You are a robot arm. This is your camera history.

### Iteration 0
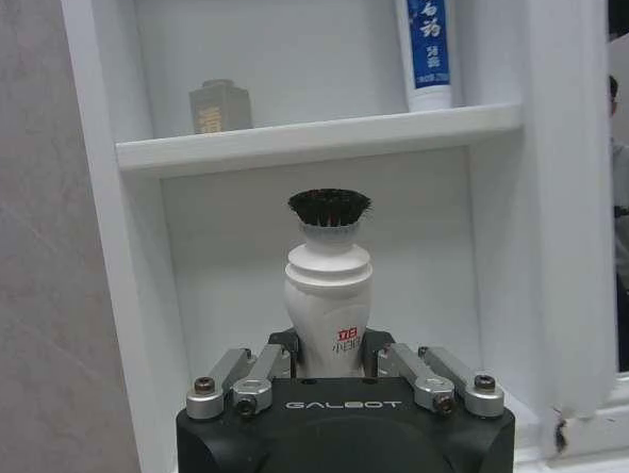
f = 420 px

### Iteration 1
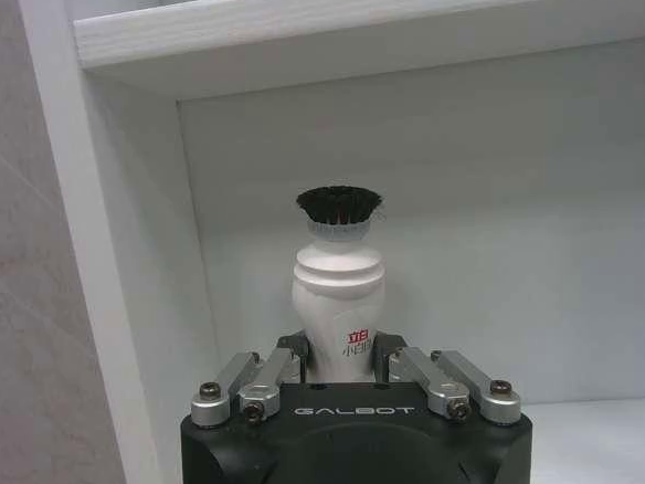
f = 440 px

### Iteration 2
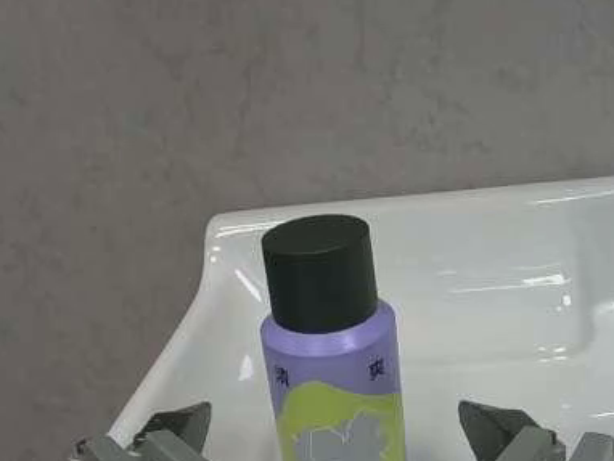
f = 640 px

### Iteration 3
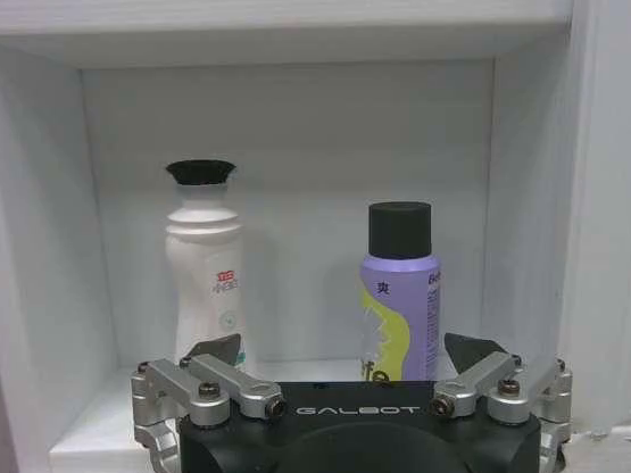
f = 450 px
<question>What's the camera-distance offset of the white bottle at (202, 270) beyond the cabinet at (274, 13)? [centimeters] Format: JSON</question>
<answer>{"value_cm": 3.7}</answer>
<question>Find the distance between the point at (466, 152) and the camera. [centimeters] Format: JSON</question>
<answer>{"value_cm": 30.2}</answer>
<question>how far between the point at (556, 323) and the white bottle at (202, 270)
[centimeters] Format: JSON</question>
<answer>{"value_cm": 18.1}</answer>
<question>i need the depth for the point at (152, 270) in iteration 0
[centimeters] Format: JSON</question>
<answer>{"value_cm": 28.6}</answer>
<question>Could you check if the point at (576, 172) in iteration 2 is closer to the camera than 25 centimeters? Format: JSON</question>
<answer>{"value": false}</answer>
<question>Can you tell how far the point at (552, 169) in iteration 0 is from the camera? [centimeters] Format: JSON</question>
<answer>{"value_cm": 25.2}</answer>
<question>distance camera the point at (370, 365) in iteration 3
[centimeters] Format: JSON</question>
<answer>{"value_cm": 25.7}</answer>
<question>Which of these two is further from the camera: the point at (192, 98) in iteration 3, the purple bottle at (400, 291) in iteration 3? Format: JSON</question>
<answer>{"value": "point at (192, 98) in iteration 3"}</answer>
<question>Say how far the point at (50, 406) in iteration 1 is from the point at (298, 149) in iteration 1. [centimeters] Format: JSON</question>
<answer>{"value_cm": 25.4}</answer>
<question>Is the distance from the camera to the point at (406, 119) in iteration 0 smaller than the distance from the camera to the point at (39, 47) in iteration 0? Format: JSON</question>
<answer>{"value": true}</answer>
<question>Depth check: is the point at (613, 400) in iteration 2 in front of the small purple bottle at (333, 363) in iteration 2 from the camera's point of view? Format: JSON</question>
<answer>{"value": false}</answer>
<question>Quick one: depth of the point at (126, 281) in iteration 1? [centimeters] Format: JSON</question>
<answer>{"value_cm": 17.7}</answer>
